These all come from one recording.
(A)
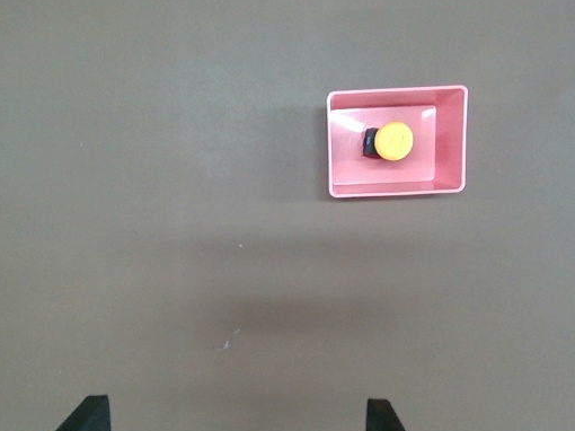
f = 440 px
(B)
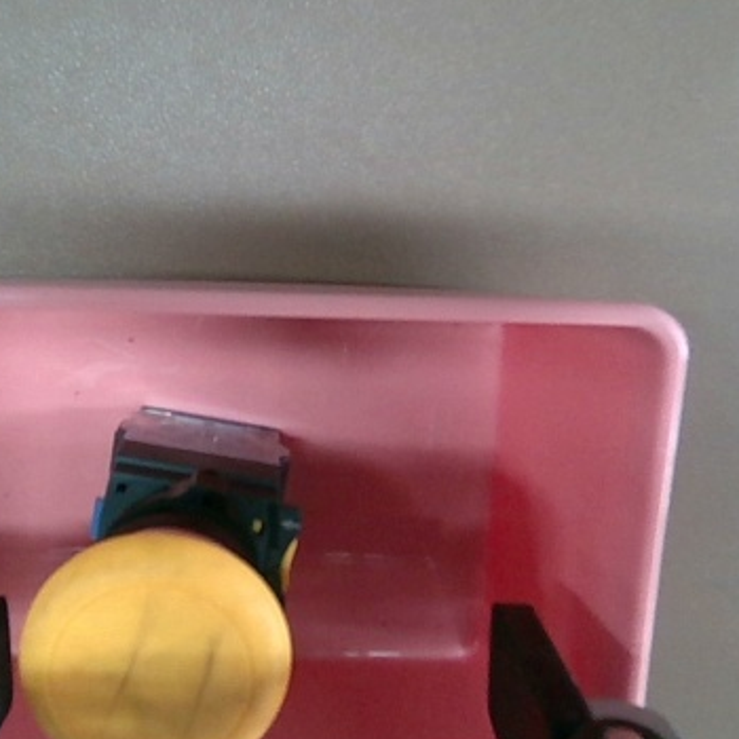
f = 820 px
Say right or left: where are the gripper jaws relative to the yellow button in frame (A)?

left

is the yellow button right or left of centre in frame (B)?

left

